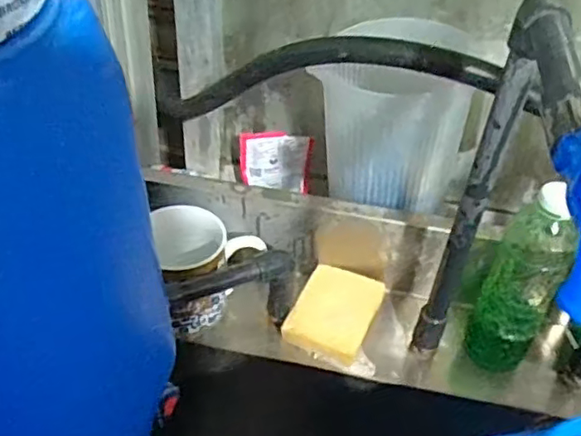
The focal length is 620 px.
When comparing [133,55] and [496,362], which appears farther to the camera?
[133,55]

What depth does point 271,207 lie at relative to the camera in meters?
0.635

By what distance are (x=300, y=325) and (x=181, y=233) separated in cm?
15.3

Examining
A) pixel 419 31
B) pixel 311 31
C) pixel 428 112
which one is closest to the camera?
pixel 428 112

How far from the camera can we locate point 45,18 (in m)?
0.237

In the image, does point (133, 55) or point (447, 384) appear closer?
point (447, 384)

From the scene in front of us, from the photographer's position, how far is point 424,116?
0.539m

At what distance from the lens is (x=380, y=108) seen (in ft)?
1.776

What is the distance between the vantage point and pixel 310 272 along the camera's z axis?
67.2 centimetres

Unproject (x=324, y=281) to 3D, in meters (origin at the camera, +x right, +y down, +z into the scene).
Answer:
(0.036, 0.066, 0.645)

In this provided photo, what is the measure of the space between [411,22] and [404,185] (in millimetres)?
156

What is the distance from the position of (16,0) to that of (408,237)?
45.8 cm

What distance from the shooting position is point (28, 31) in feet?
0.744

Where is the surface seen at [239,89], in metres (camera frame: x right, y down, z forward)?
(-0.051, -0.128, 0.610)

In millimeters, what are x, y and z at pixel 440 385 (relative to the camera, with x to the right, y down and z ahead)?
(150, 168, 617)

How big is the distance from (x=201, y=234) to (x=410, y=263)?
0.218 metres

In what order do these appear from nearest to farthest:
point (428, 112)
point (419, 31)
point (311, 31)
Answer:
point (428, 112)
point (419, 31)
point (311, 31)

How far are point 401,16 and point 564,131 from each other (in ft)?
1.256

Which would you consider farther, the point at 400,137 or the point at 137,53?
the point at 137,53

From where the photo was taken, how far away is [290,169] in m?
0.750

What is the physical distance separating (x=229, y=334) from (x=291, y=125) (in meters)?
0.259

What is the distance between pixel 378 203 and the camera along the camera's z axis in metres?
0.625

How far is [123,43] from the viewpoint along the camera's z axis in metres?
0.663
